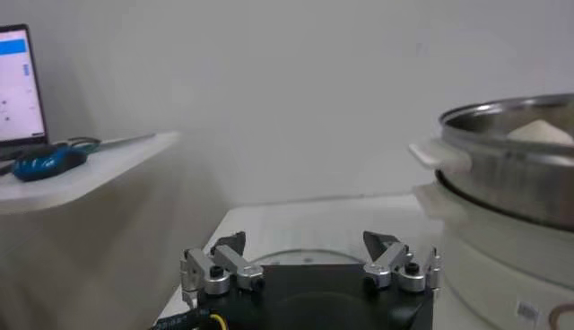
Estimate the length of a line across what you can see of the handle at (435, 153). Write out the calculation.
Real size ≈ 6.7 cm
Edge pixels: (409, 150), (470, 158)
Size in the image = √((470 − 409)² + (158 − 150)²) = 62 px
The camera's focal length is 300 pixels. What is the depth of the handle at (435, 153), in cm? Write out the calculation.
Distance from the camera = focal length × real size / size in the image = 300 × 6.7 / 62 = 32.4 cm
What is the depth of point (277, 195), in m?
0.714
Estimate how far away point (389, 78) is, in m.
0.608
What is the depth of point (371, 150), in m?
0.659
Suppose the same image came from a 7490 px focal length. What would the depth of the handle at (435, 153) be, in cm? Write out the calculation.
Distance from the camera = focal length × real size / size in the image = 7490 × 6.7 / 62 = 809.4 cm
